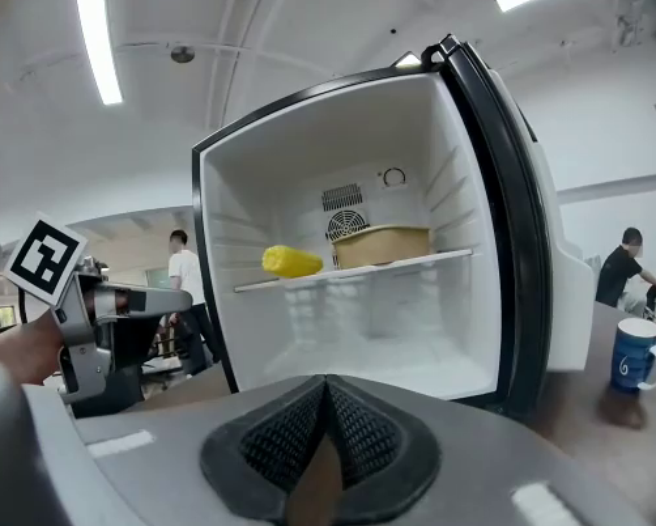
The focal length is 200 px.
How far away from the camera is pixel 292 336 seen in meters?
0.460

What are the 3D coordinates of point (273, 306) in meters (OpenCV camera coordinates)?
(-0.119, 0.095, 0.417)

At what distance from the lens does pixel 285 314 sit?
454 mm

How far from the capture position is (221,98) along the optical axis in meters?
2.115

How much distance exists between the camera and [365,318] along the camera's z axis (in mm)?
436

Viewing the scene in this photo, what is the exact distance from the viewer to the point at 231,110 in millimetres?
2104

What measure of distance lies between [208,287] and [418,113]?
42.8 cm

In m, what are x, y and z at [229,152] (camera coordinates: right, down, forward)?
(-0.168, -0.191, 0.297)

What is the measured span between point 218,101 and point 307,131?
3.126m

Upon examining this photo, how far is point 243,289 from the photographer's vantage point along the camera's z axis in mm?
313

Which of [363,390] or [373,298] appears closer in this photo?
[363,390]

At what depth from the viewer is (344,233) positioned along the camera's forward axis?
43.6 centimetres

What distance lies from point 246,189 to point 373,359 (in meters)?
0.425

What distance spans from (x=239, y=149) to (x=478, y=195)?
358 mm

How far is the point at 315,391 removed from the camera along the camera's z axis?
0.086m

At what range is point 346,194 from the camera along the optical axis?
0.438m

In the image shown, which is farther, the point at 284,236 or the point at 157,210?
the point at 157,210

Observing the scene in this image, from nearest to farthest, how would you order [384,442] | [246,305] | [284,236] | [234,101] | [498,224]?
1. [384,442]
2. [498,224]
3. [246,305]
4. [284,236]
5. [234,101]

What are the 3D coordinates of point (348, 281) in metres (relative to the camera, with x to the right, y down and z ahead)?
(0.046, 0.043, 0.447)

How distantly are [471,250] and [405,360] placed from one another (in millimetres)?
210

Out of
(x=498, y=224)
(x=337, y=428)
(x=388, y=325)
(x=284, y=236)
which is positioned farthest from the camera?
(x=284, y=236)

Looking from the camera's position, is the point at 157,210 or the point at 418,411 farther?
the point at 157,210

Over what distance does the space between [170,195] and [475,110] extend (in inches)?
124.23
